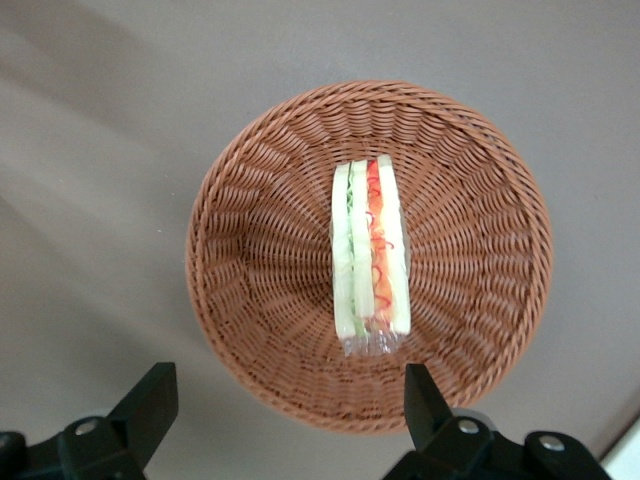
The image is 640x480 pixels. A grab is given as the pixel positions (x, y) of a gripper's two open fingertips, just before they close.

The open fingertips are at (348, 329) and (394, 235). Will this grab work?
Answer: No

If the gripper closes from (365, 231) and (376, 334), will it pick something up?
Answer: No

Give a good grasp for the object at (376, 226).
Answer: [[319, 278], [422, 267]]

